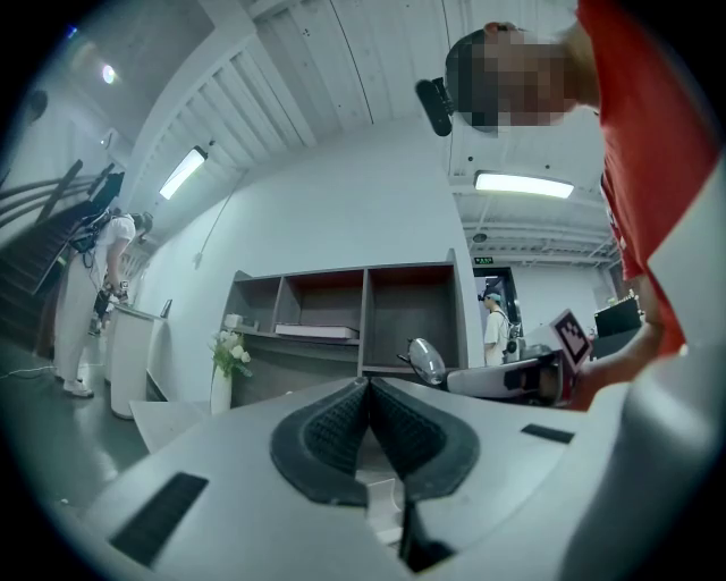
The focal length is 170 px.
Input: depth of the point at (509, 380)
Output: 12.6cm.
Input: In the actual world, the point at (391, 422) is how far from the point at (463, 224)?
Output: 270.9cm.
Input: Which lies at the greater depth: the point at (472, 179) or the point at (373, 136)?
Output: The point at (472, 179).
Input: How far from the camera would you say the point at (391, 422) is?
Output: 8.0cm.
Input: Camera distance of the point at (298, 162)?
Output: 120.4cm.
